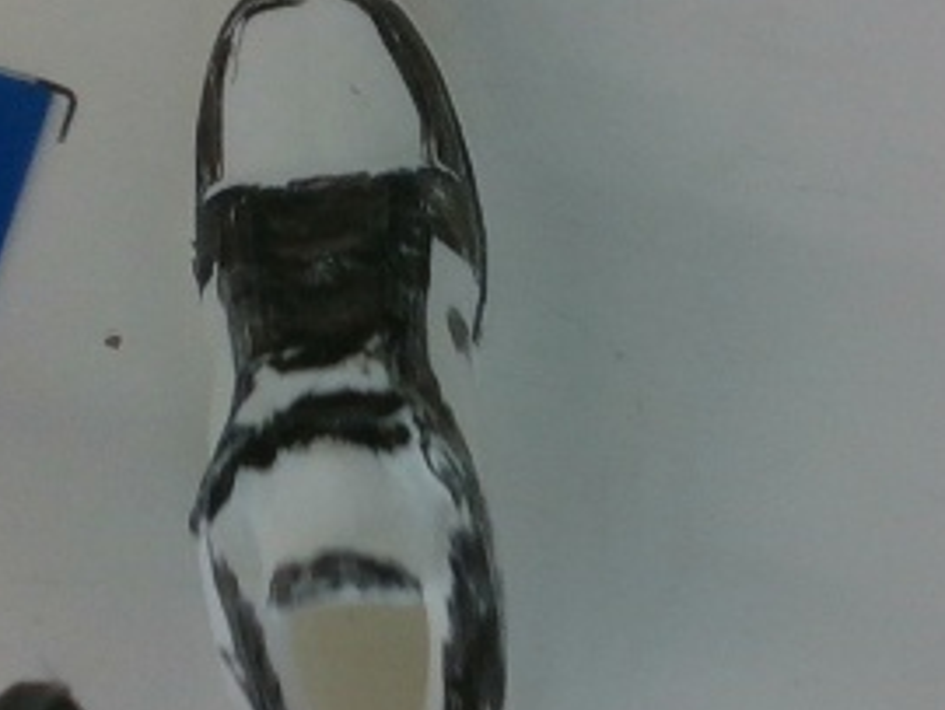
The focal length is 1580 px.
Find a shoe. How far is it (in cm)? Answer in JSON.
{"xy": [341, 533], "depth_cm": 23.6}
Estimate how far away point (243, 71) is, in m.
0.277
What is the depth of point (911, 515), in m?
0.315
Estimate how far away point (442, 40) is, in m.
0.328
